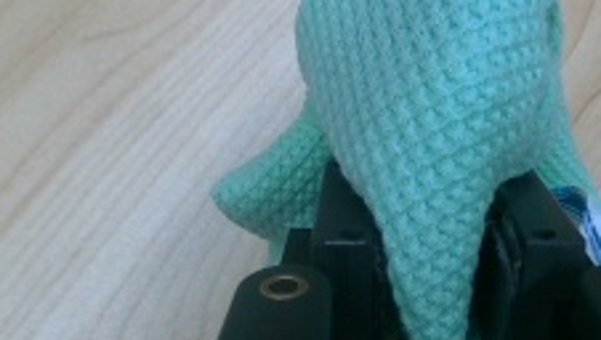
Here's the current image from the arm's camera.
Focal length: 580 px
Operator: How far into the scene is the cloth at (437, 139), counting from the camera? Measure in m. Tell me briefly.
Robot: Around 0.081 metres.
